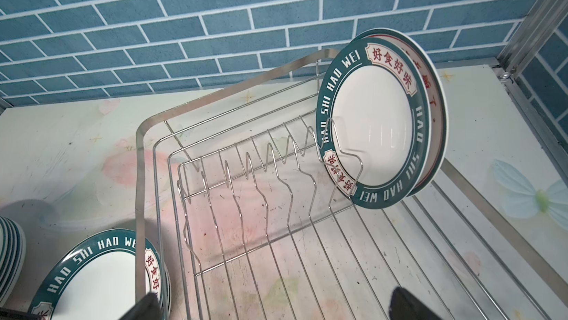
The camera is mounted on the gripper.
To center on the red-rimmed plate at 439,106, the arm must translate right.
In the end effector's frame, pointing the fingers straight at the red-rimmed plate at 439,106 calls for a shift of 14.3 centimetres to the right and 4.3 centimetres up.
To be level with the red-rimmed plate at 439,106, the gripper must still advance 13.4 centimetres.
